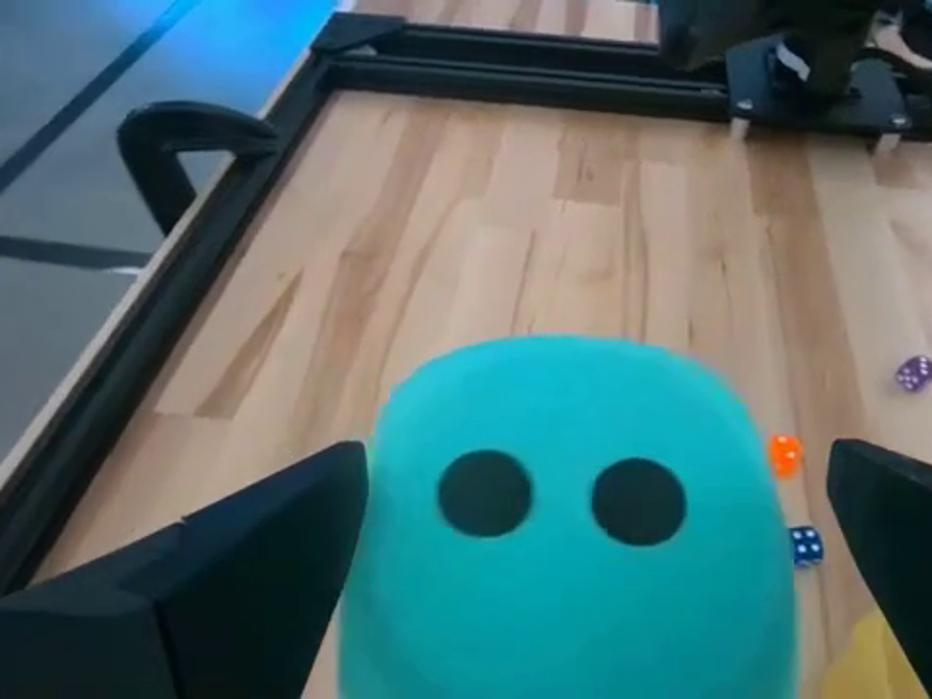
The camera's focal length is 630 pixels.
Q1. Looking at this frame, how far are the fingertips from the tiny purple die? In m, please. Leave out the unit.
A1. 0.277

